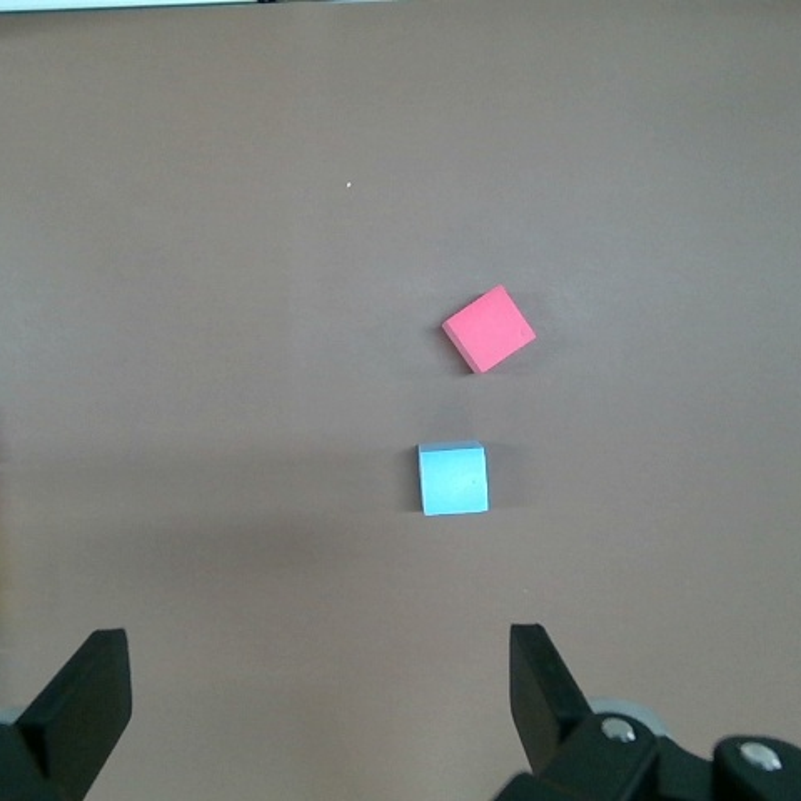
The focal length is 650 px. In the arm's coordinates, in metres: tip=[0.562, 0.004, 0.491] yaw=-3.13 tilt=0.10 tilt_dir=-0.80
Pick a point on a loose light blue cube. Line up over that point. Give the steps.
Loose light blue cube: at (453, 479)
Spot straight below the gripper: (381, 440)
Gap right in the image: about 0.067 m
Gap up in the image: about -0.031 m
Image right, in the arm's axes = (cos(yaw), sin(yaw)) = (cos(-3.13), sin(-3.13)) = (-1.000, -0.012)
Image up, in the arm's axes = (-sin(yaw), cos(yaw)) = (0.012, -1.000)
Move = gap right * image right + gap up * image up = 0.067 * (-1.000, -0.012) + (-0.031) * (0.012, -1.000) = (-0.067, 0.030) m
Goal = tip + move = (0.562, 0.004) + (-0.067, 0.030) = (0.495, 0.034) m
Distance to move = sqrt((-0.067)^2 + 0.030^2) = 0.073 m
Lined up before the move (within 0.02 m)? 0.073 >= 0.02, so no
